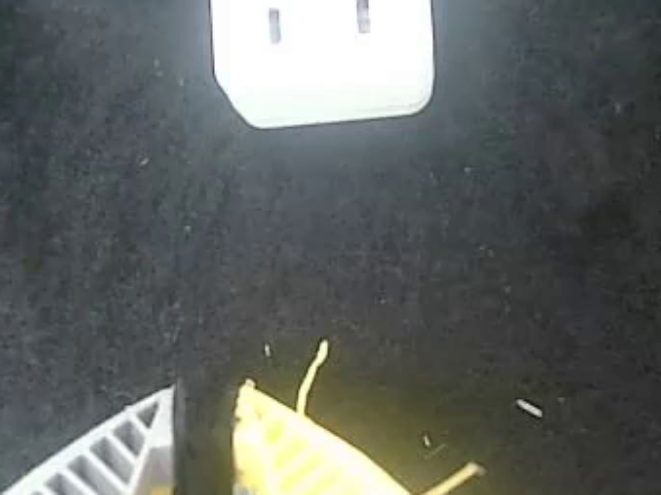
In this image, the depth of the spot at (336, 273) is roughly 143 mm.
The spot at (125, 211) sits 140 mm from the camera.
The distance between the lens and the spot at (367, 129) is 148 mm.
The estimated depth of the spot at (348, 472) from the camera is 107 mm.
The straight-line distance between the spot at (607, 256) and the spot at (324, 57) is 56 mm.
